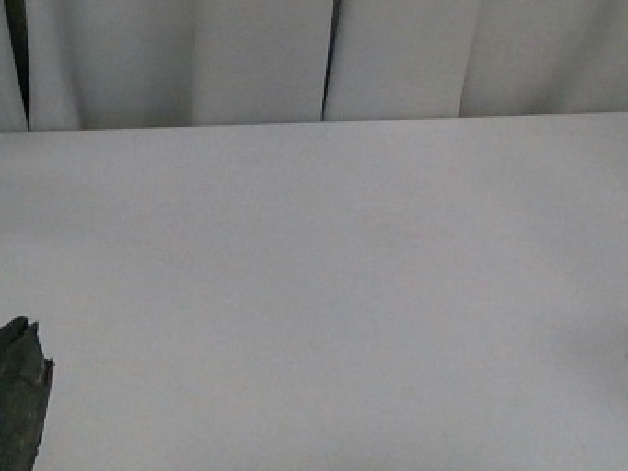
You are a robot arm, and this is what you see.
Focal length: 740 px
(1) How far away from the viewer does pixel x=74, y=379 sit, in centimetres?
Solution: About 34 cm
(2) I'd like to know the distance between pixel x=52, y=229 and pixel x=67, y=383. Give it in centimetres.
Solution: About 13 cm
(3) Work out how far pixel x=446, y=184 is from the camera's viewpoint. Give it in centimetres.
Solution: About 51 cm
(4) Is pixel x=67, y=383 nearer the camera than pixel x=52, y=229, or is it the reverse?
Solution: Pixel x=67, y=383
